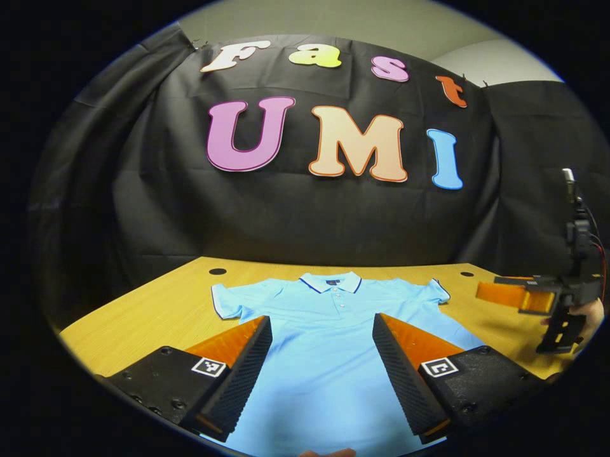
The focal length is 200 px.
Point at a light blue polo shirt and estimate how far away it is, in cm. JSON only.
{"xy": [326, 367], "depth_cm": 19.3}
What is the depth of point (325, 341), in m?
0.25
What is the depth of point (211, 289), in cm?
37.9
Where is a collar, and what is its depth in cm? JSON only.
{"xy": [349, 283], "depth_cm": 49.0}
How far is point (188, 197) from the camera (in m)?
0.60
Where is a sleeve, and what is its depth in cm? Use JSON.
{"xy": [236, 300], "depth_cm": 35.6}
